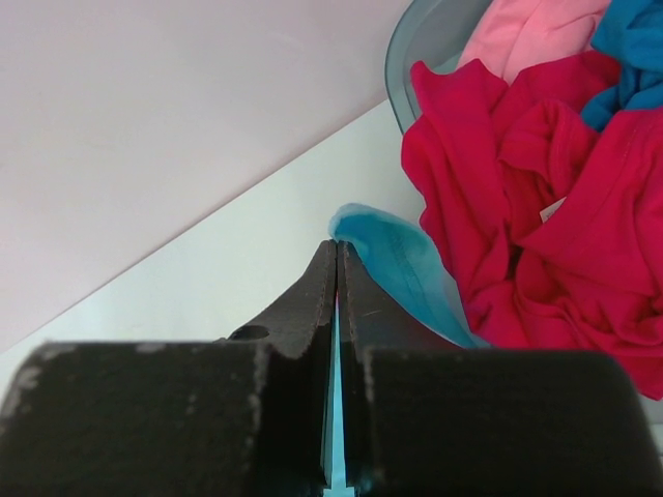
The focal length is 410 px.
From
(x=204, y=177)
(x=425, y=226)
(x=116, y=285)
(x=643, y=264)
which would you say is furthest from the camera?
(x=116, y=285)

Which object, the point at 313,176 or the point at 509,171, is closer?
the point at 509,171

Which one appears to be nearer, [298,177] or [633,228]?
[633,228]

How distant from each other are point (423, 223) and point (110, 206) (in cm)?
31.0

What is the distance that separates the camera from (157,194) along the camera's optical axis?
41.2 centimetres

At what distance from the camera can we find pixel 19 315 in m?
0.516

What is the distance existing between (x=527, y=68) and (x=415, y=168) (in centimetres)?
12.4

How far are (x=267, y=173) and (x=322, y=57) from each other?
152 millimetres

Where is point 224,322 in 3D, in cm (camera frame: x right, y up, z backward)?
(-13.2, -8.4, -47.6)

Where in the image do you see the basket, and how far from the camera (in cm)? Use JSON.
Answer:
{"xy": [406, 47], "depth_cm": 32.1}

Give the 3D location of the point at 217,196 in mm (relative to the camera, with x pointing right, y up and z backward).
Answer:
(-133, 61, -452)

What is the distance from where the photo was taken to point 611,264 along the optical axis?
228 millimetres

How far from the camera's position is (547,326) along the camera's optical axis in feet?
0.793

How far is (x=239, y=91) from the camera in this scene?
1.102 ft

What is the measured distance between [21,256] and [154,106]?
0.788ft

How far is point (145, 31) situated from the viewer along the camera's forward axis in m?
0.262

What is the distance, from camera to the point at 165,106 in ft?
1.047

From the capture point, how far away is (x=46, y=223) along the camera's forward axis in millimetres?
384
